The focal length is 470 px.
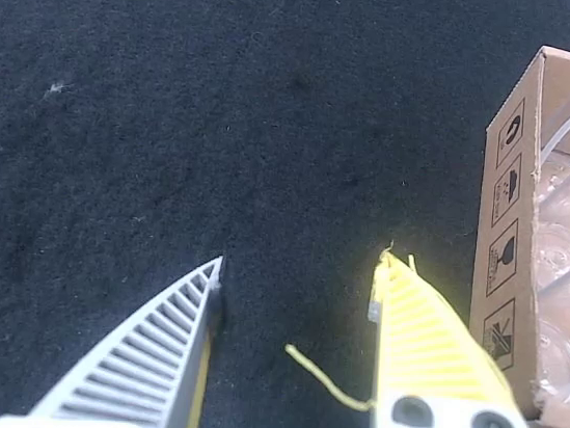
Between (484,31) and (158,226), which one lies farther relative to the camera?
(484,31)

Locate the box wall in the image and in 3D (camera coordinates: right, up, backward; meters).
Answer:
(507, 230), at (0.084, -0.006, -0.179)

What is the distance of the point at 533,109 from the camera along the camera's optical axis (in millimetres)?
186

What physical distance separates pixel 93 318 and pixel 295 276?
0.077 m

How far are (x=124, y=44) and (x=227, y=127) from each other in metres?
0.076

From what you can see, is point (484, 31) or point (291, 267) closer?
point (291, 267)

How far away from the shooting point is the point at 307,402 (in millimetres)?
168

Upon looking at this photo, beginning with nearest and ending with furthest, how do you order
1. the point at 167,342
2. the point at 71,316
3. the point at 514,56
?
the point at 167,342 < the point at 71,316 < the point at 514,56

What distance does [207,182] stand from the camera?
0.687 ft

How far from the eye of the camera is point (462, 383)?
0.089m

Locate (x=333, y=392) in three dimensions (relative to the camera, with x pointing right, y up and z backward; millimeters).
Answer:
(17, -63, -170)

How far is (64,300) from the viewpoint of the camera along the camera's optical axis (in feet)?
0.577

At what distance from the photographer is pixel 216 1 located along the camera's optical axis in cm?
27.4

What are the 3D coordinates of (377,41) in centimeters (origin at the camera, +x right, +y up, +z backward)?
(5.4, 10.0, -27.2)

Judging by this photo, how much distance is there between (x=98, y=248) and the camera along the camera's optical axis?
18.8 centimetres

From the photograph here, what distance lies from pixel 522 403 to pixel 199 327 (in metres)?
0.091

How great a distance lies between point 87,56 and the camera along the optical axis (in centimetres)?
23.8

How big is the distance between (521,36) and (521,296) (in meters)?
0.205
